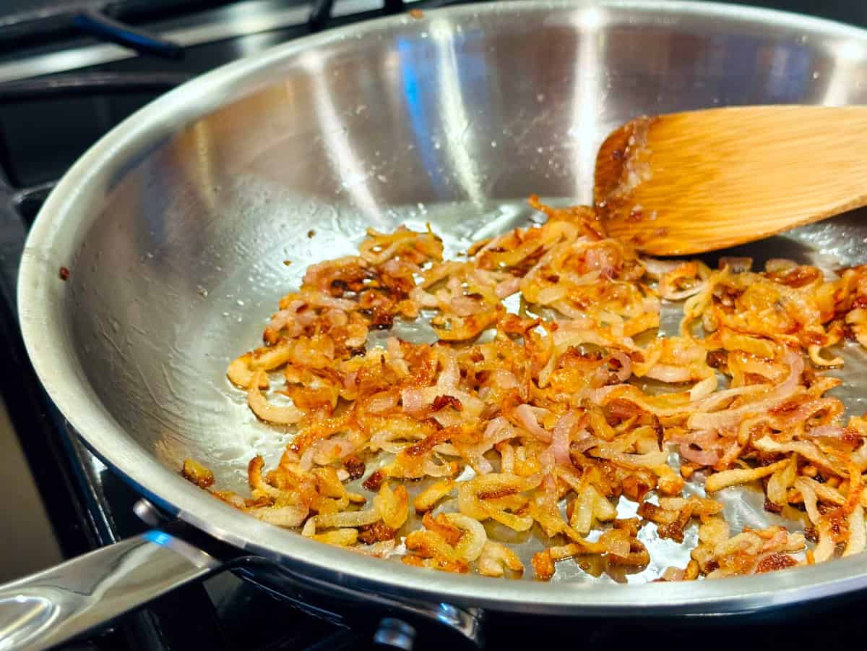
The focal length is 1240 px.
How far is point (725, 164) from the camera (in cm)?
44.3
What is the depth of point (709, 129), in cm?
44.6
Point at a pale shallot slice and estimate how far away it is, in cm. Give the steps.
Position in the image: (269, 409)
Endpoints: (248, 388), (294, 424)
Size in the image = √((294 - 248)² + (424 - 388)²) = 58 px
True size ≈ 1.8 cm
Distance from the camera = focal length × true size / size in the image = 1240 × 1.8 / 58 = 38.5 cm
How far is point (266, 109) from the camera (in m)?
0.462
